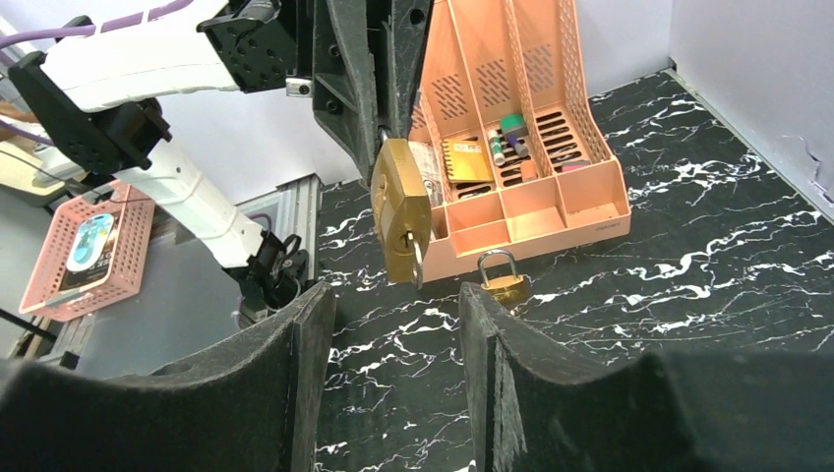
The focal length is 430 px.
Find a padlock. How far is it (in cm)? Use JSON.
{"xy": [507, 287], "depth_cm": 56.4}
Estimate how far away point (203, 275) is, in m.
0.845
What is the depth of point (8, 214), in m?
2.163
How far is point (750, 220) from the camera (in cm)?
55.7
